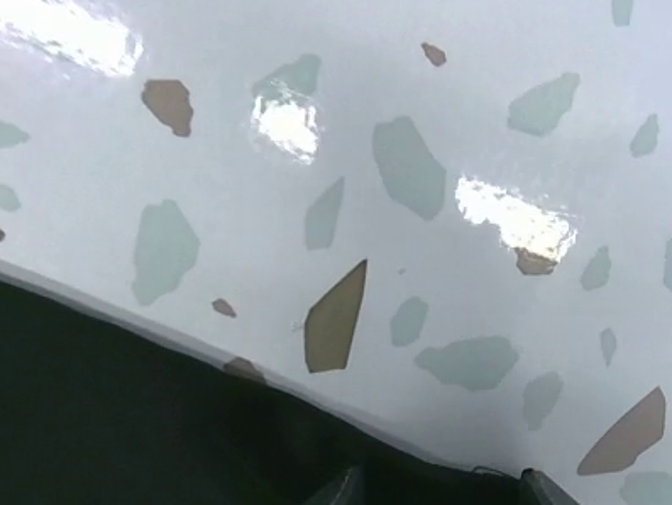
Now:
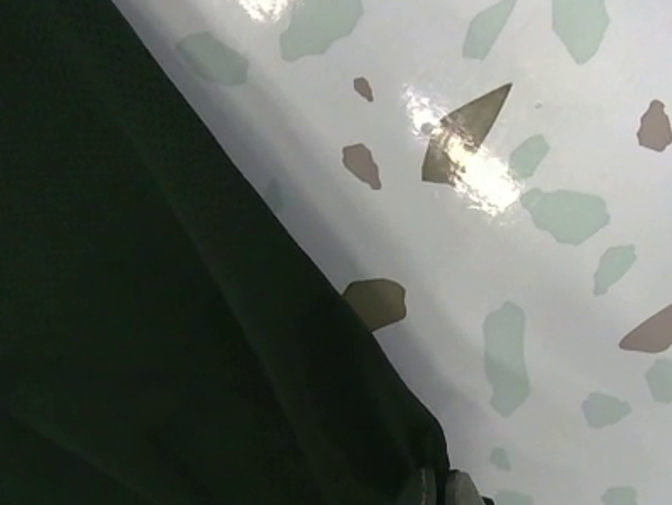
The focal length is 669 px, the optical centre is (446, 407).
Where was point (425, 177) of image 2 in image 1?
[312, 369]
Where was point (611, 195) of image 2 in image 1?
[512, 331]
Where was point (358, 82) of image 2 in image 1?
[216, 304]
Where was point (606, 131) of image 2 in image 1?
[483, 272]
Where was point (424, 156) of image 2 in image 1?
[303, 351]
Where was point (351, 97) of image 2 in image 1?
[214, 318]
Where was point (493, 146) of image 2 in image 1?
[369, 321]
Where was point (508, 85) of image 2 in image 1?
[364, 261]
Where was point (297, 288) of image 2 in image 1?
moved
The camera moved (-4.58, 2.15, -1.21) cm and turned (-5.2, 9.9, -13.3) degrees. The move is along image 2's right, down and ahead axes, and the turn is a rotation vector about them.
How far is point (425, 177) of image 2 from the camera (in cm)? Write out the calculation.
Same point in image 1: (312, 369)
Lens distortion: small
With the camera's turn undone = (312, 369) rotated by (5.2, -9.9, 13.3) degrees = (206, 259)
Parallax in x = 206 - 425 = -219 px
Pixels from centre = 206 - 446 = -240 px
Depth = (focal length · move right - pixels from centre · move ahead) / parallax = (669 · (-4.58) - (-240) · (-1.21)) / (-219) = (-3064.02 - 290.4) / (-219) = -3354.42 / (-219) = 15.3 cm
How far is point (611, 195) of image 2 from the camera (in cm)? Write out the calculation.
Same point in image 1: (512, 331)
Lens distortion: small
With the camera's turn undone = (512, 331) rotated by (5.2, -9.9, 13.3) degrees = (420, 274)
Parallax in x = 420 - 611 = -191 px
Pixels from centre = 420 - 446 = -26 px
Depth = (focal length · move right - pixels from centre · move ahead) / parallax = (669 · (-4.58) - (-26) · (-1.21)) / (-191) = (-3064.02 - 31.46) / (-191) = -3095.48 / (-191) = 16.2 cm
